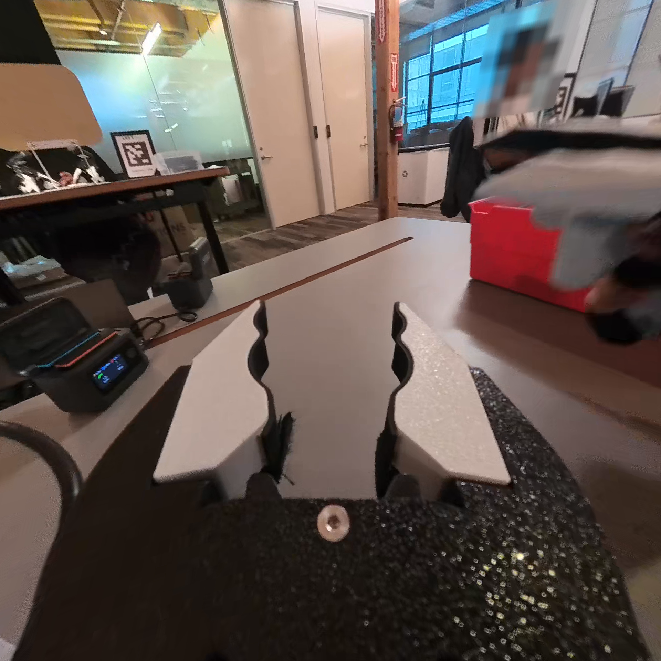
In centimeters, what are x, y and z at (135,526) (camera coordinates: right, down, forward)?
(-3.7, 3.7, 5.2)

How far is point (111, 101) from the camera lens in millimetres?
2638

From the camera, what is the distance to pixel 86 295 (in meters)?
0.382

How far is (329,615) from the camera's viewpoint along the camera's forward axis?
0.040 m

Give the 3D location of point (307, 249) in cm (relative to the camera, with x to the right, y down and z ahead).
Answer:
(-5.1, -18.1, 62.1)

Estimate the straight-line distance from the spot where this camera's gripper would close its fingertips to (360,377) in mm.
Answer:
127

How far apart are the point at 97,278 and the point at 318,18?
14.260 ft

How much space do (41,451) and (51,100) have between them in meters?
1.441

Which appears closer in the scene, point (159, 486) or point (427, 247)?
point (159, 486)

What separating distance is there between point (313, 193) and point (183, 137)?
6.143ft

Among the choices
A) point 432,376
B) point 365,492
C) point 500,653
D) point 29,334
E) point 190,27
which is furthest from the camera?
point 190,27

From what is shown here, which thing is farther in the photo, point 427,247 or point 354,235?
point 354,235

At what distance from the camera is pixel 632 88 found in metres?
3.238

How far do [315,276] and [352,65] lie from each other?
5129mm

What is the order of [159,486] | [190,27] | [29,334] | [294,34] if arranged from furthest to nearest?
[294,34] > [190,27] > [29,334] > [159,486]

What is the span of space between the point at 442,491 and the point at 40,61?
1.662 m

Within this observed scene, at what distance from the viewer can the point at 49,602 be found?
0.143ft

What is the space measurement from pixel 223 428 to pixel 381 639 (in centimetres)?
5.1

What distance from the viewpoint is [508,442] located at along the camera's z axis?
2.67 inches

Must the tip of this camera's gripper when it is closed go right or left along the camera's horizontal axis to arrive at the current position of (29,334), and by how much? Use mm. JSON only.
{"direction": "left", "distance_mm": 267}

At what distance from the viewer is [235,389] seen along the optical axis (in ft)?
0.269

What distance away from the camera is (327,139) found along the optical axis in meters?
4.124

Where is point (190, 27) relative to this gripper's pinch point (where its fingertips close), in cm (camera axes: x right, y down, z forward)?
(-142.5, -306.8, 267.2)

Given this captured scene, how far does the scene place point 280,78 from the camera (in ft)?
11.409

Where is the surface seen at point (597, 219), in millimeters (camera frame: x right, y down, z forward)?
(115, -48, 120)

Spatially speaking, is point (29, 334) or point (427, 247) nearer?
point (29, 334)

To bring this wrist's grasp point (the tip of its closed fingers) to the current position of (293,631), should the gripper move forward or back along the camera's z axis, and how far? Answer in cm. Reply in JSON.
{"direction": "back", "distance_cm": 11.3}
